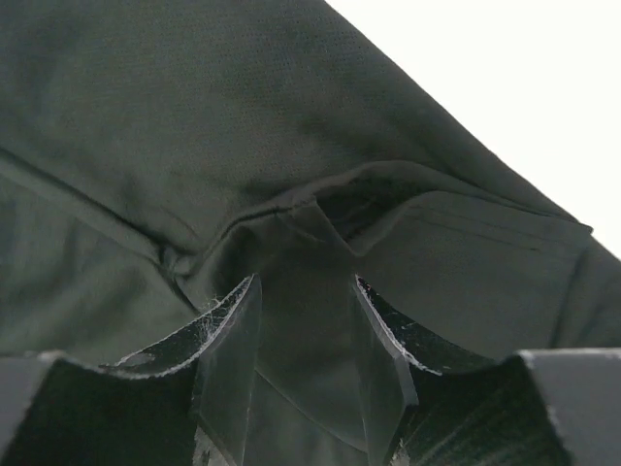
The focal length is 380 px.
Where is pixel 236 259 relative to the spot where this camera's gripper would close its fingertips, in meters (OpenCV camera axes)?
(-0.028, -0.010, 0.010)

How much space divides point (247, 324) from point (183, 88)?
9.2 cm

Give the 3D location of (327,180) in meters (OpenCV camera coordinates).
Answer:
(0.008, -0.022, 0.155)

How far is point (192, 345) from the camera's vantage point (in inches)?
3.28

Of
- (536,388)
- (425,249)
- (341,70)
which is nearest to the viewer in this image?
(536,388)

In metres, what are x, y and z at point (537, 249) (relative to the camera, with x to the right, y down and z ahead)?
(0.104, 0.007, 0.171)

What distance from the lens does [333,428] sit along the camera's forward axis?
19.1 cm

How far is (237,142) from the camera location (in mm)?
149

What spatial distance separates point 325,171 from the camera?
0.511 feet

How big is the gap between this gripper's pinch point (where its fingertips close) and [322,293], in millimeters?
23

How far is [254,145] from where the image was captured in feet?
0.49

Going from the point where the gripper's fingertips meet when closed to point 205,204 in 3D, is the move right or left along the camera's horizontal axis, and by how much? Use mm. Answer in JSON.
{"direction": "left", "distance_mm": 41}

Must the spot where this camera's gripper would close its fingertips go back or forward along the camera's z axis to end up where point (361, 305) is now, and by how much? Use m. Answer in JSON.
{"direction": "back", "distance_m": 0.034}

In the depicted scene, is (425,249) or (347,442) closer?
(425,249)

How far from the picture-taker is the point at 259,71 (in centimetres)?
14.2

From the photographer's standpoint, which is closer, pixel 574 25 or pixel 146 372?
pixel 146 372

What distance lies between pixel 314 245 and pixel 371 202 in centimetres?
3.0

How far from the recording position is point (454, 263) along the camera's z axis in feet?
0.56

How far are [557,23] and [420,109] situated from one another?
0.07 m

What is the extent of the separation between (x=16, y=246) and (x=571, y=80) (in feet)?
0.80

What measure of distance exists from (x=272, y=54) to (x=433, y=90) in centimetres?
6.7

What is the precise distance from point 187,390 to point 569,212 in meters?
0.18

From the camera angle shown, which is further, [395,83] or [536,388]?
[395,83]

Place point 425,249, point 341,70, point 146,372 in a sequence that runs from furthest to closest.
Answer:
point 425,249, point 341,70, point 146,372

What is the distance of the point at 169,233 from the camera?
0.16 m

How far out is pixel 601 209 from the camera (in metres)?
0.17

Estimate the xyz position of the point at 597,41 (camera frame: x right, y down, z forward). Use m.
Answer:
(0.120, -0.080, 0.156)
